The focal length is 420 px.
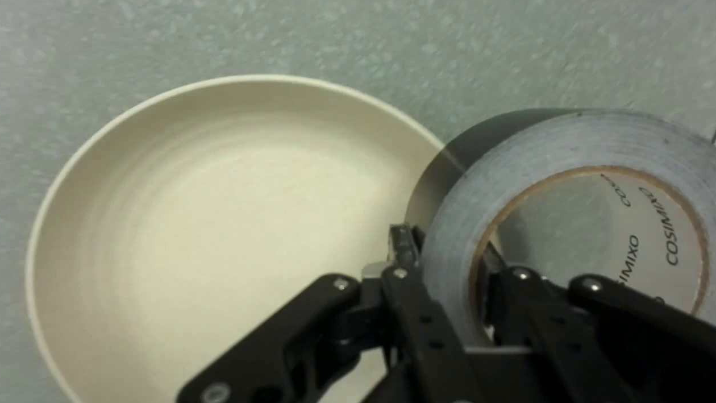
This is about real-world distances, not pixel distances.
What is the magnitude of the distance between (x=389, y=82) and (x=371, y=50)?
0.063 feet

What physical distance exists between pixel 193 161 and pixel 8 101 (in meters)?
0.098

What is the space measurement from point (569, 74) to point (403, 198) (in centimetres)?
11.9

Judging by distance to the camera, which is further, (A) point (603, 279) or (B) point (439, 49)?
(B) point (439, 49)

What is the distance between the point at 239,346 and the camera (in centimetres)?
9.6

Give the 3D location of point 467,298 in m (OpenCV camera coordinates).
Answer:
(0.038, 0.034, 0.145)

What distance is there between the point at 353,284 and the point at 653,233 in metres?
0.127

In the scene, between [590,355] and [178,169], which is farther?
[178,169]

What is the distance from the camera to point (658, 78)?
0.247 metres

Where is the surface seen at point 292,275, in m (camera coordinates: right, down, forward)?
(-0.039, 0.045, 0.251)

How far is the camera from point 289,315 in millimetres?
106

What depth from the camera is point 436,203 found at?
147 millimetres

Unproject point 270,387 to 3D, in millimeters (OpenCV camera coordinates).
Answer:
(-18, 38, 85)

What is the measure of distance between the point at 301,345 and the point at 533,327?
2.11 inches

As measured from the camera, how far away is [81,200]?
0.203 metres

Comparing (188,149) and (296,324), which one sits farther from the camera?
(188,149)

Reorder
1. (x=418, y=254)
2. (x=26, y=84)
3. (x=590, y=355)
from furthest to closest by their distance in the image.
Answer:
1. (x=26, y=84)
2. (x=418, y=254)
3. (x=590, y=355)

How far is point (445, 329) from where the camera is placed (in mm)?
94

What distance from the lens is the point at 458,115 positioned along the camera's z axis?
24.2cm

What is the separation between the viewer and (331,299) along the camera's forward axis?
0.369 ft

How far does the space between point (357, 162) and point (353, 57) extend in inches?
2.24

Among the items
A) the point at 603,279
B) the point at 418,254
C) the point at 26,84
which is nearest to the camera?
the point at 603,279

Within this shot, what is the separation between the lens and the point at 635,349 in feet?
0.350
